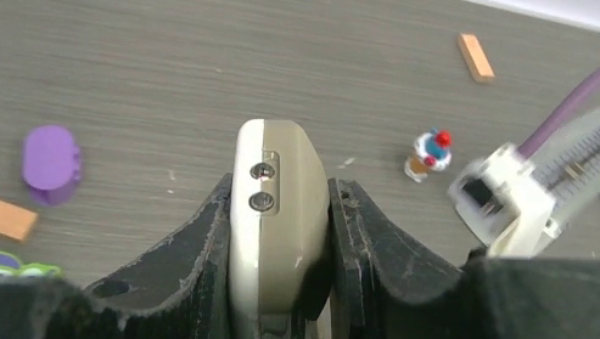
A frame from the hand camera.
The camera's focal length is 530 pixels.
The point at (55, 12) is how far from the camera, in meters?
0.561
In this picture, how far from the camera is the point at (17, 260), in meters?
0.414
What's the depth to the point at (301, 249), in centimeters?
10.4
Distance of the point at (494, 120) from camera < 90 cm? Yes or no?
yes
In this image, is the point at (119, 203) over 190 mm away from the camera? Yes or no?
yes
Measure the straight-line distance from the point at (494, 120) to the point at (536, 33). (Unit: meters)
0.234
